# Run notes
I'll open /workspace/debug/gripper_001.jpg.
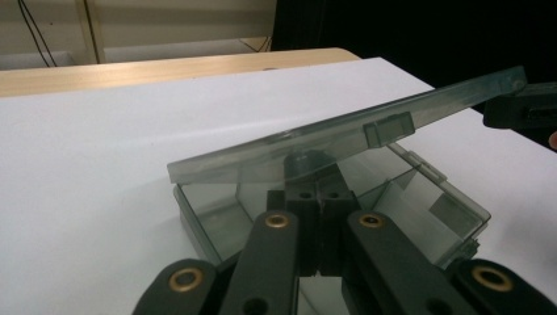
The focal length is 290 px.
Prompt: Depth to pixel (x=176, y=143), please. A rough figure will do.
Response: 10 in.

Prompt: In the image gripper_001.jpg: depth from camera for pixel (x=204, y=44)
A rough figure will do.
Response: 65 in.

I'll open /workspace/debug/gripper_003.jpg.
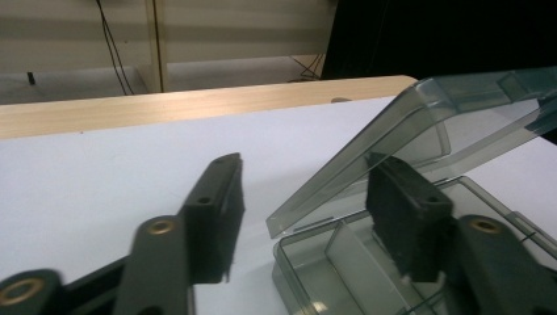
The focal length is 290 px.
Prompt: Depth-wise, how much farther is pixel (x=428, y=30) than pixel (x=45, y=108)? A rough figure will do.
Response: 28 in.

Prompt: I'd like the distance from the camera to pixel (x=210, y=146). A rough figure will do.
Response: 11 in.

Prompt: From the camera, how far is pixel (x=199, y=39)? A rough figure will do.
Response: 55 in.

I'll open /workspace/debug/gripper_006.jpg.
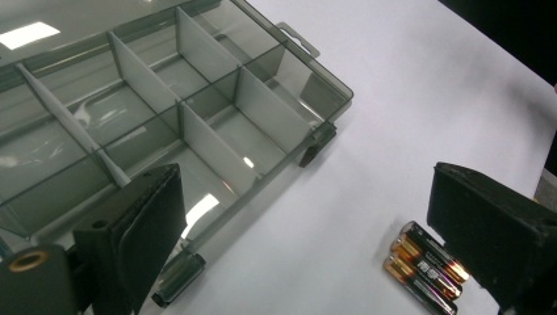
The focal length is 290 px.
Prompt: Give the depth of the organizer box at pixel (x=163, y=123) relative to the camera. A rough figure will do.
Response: 6 in.

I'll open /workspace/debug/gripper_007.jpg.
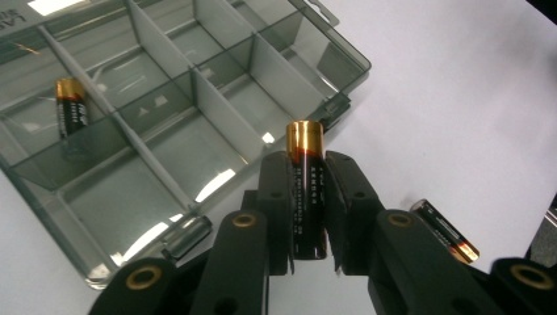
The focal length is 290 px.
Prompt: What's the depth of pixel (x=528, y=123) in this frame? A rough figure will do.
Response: 11 in.

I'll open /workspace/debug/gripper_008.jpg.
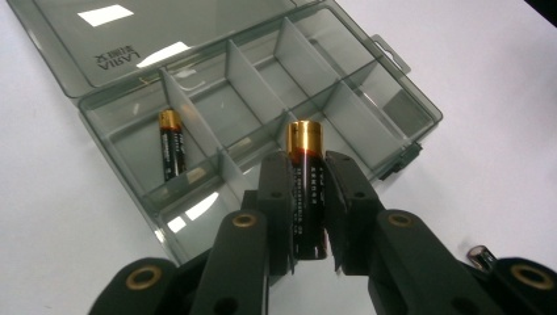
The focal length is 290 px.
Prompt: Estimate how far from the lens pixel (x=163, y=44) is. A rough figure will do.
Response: 9 in.

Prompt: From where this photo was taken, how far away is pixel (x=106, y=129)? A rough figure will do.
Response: 7 in.

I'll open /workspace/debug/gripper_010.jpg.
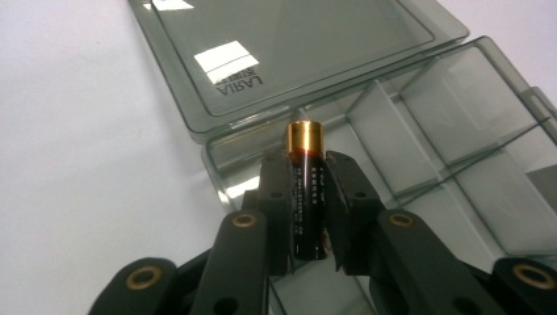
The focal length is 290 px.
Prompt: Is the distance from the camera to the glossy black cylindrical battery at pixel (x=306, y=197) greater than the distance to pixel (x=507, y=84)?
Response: No.

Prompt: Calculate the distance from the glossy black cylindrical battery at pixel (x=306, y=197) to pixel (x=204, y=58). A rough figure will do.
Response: 5 in.

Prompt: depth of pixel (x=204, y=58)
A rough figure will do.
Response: 7 in.

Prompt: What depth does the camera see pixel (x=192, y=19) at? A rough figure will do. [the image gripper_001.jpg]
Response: 59 in.

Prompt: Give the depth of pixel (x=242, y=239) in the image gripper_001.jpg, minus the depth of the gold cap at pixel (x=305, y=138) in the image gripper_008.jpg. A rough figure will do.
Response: 4 in.

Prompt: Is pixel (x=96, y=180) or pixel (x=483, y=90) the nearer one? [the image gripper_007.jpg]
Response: Pixel (x=96, y=180).

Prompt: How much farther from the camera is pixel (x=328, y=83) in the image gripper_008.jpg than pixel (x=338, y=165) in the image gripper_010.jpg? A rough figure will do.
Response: 4 in.

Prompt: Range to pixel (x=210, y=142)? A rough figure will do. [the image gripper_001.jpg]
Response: 11 in.

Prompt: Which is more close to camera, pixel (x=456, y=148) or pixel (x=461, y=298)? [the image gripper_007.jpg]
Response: Pixel (x=461, y=298).

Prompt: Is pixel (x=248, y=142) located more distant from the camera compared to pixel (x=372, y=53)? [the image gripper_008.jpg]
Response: No.

